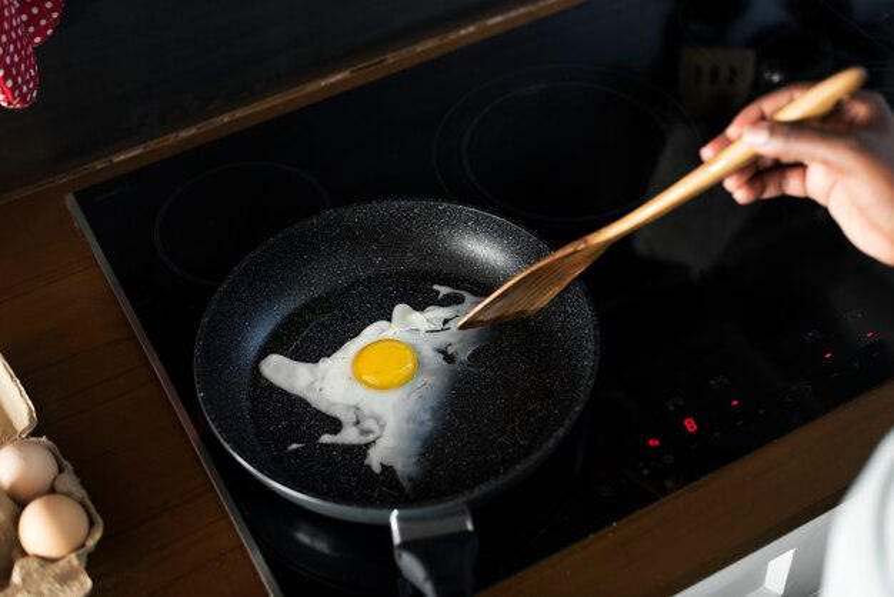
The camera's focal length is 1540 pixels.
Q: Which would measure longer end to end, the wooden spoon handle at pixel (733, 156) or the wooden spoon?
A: wooden spoon
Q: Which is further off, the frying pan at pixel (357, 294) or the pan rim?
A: frying pan
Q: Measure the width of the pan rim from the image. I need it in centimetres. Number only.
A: 24.4
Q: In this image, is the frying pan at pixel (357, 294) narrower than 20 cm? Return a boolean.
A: false
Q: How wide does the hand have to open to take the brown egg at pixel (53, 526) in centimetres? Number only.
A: 4.2
